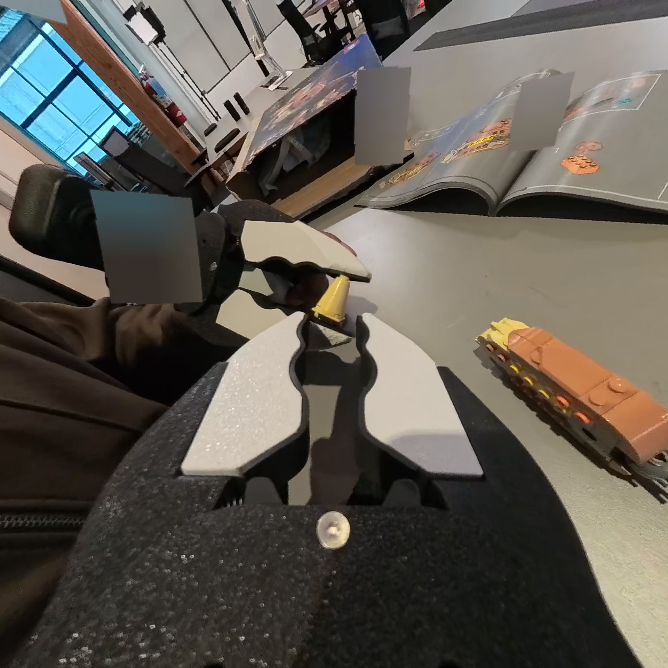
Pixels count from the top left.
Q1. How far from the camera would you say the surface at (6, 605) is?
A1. 0.13 metres.

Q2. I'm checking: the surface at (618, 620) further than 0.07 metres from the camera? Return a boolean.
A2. True

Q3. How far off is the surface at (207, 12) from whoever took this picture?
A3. 4.24 metres.

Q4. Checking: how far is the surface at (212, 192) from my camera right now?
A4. 2.16 metres.

